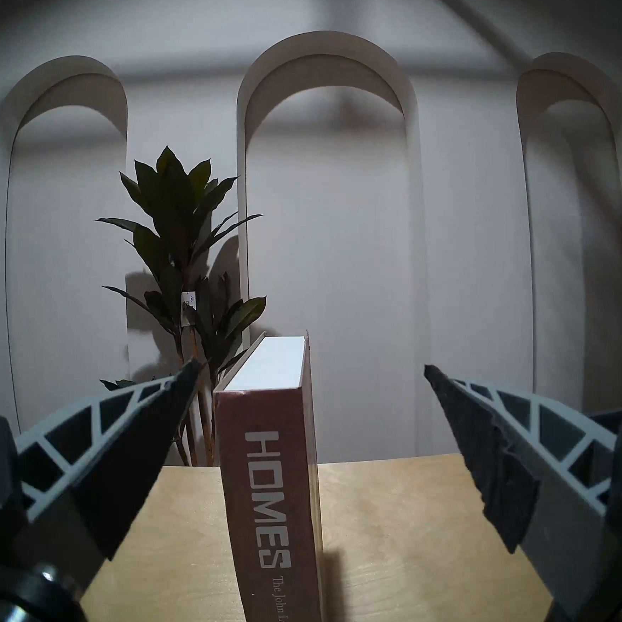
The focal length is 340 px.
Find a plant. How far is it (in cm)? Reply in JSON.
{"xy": [179, 199], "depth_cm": 113.5}
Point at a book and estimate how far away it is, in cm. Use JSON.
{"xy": [264, 399], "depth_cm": 14.8}
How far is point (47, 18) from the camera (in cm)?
137.9
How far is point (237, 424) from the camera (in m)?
0.147
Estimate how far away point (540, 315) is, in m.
1.679
